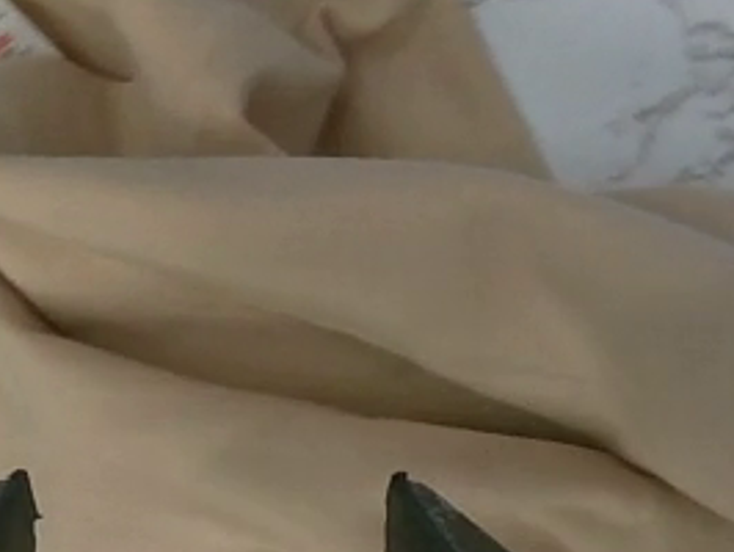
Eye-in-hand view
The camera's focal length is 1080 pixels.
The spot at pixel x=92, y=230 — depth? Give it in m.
0.185
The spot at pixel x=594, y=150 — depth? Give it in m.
0.244
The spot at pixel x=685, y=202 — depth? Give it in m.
0.198
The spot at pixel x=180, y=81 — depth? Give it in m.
0.200
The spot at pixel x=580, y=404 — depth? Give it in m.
0.185
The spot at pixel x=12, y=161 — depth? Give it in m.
0.187
